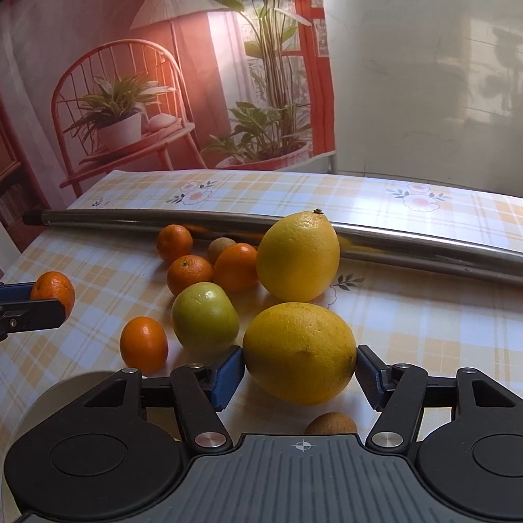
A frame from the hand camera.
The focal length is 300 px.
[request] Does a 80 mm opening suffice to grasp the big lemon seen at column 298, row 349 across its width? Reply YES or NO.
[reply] YES
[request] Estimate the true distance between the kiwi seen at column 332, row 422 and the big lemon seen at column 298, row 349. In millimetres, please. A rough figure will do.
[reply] 59 mm
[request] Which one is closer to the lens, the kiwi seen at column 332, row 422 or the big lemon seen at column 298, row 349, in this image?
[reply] the big lemon
